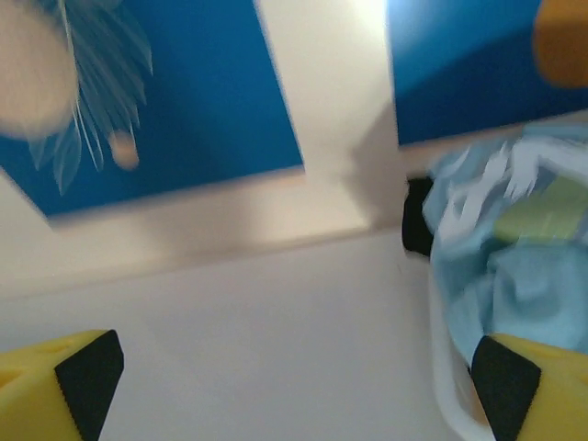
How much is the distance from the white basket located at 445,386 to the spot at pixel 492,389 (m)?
about 0.211 metres
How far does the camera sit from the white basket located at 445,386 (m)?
about 0.268 metres
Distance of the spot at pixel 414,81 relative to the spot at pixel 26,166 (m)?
about 0.526 metres
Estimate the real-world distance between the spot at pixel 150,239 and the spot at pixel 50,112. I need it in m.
about 0.228 metres
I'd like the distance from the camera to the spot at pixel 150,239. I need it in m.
about 0.586 metres
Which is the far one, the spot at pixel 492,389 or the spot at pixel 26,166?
the spot at pixel 26,166
